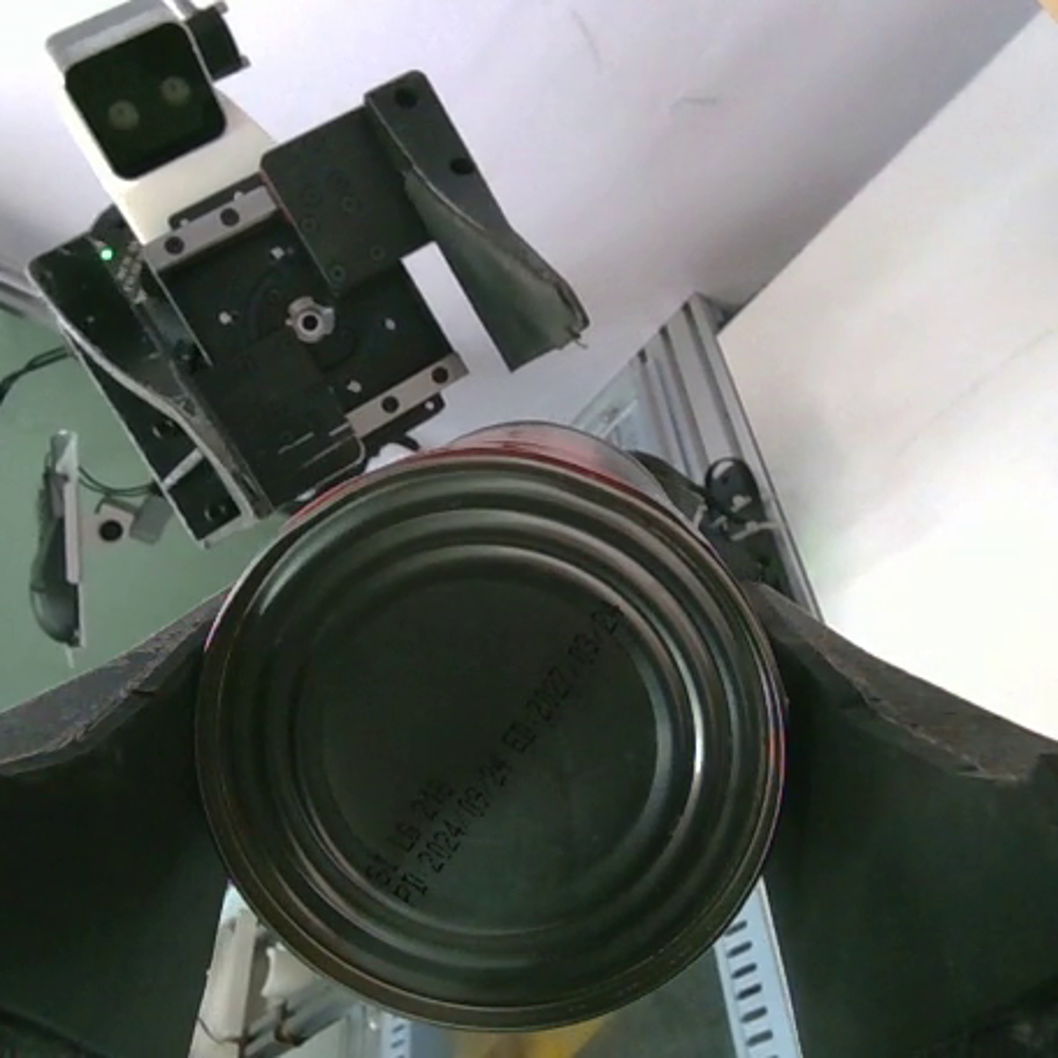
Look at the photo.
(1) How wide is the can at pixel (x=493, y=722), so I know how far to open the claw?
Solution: approximately 2.8 in
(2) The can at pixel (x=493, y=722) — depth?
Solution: approximately 4.4 in
